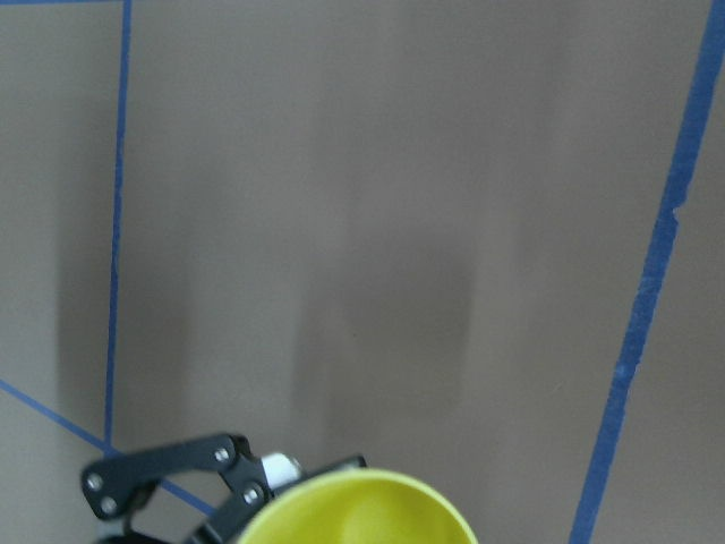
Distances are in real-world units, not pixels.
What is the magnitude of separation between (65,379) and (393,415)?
36.0 cm

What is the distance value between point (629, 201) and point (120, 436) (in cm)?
45.7

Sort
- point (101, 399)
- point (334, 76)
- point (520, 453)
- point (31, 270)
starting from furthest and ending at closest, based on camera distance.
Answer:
1. point (31, 270)
2. point (101, 399)
3. point (334, 76)
4. point (520, 453)

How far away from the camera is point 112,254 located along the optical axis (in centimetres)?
45.2

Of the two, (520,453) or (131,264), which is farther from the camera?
(131,264)

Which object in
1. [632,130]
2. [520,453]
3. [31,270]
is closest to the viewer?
[632,130]

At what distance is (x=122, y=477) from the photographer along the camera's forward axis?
0.203 meters

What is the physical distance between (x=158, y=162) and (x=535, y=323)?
12.04 inches

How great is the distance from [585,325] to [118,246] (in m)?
0.373

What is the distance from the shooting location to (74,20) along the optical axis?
1.440 ft

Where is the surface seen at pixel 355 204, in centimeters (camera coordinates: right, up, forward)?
(-0.5, 4.1, 32.7)

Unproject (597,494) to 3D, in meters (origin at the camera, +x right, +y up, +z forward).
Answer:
(0.124, -0.118, 0.275)

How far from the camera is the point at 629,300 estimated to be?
0.845ft

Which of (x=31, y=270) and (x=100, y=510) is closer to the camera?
(x=100, y=510)

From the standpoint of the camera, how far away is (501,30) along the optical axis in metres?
0.272

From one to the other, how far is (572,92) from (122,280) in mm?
377

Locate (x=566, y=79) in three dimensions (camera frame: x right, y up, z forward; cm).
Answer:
(10.2, 9.5, 26.0)

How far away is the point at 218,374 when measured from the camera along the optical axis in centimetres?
40.6

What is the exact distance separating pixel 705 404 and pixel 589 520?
88 millimetres

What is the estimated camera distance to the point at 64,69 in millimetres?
453

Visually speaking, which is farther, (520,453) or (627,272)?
(520,453)

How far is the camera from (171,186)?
0.406 meters

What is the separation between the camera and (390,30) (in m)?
0.302
